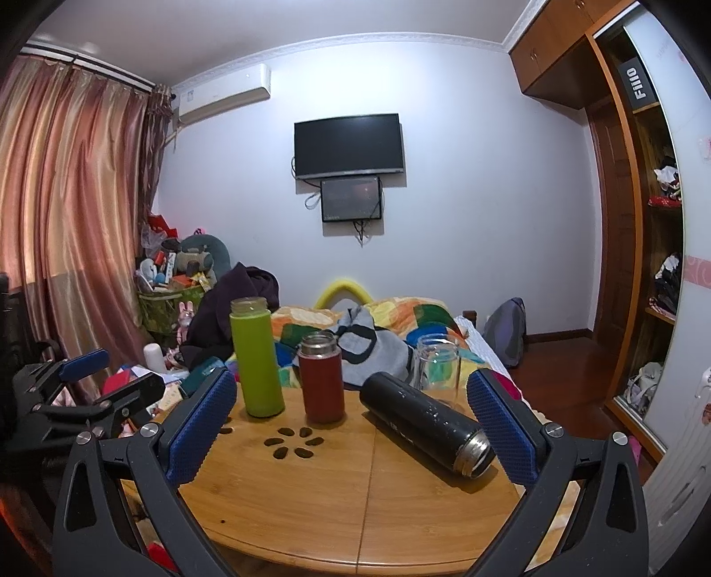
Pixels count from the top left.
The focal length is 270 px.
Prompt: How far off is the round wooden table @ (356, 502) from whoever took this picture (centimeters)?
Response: 22.2 cm.

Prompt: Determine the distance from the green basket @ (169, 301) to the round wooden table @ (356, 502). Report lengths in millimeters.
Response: 1889 mm.

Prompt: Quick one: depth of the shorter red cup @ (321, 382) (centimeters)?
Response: 36.3 cm.

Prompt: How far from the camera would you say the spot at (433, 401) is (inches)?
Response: 12.2 in.

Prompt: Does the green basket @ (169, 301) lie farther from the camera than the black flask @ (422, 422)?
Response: Yes.

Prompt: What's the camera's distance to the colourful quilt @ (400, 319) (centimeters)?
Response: 105.4 cm.

